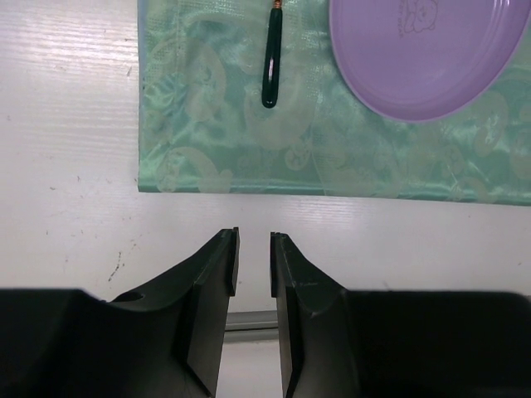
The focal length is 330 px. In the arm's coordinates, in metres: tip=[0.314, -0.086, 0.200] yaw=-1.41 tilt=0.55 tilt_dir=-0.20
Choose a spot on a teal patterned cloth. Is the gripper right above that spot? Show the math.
Teal patterned cloth: at (211, 138)
Spot straight below the gripper: (220, 151)
Gap right in the picture: about -0.009 m
Gap up in the picture: about 0.014 m
Picture right, in the arm's axes = (cos(yaw), sin(yaw)) = (cos(-1.41), sin(-1.41)) = (0.160, -0.987)
Picture up, in the arm's axes = (-sin(yaw), cos(yaw)) = (0.987, 0.160)
Move = gap right * picture right + gap up * picture up = -0.009 * (0.160, -0.987) + 0.014 * (0.987, 0.160) = (0.012, 0.011) m
New position = tip + move = (0.314, -0.086) + (0.012, 0.011) = (0.326, -0.075) m
Length of the move = sqrt(0.012^2 + 0.011^2) = 0.016 m
Lined up (within 0.02 m)? 0.016 < 0.02, so yes
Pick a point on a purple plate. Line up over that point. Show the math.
Purple plate: at (416, 58)
Spot straight below the gripper: (220, 151)
Gap right in the picture: about 0.193 m
Gap up in the picture: about 0.086 m
Picture right, in the arm's axes = (cos(yaw), sin(yaw)) = (cos(-1.41), sin(-1.41)) = (0.160, -0.987)
Picture up, in the arm's axes = (-sin(yaw), cos(yaw)) = (0.987, 0.160)
Move = gap right * picture right + gap up * picture up = 0.193 * (0.160, -0.987) + 0.086 * (0.987, 0.160) = (0.116, -0.177) m
New position = tip + move = (0.314, -0.086) + (0.116, -0.177) = (0.430, -0.263) m
Length of the move = sqrt(0.116^2 + (-0.177)^2) = 0.212 m
Lined up to begin with (within 0.02 m)? 0.212 >= 0.02, so no
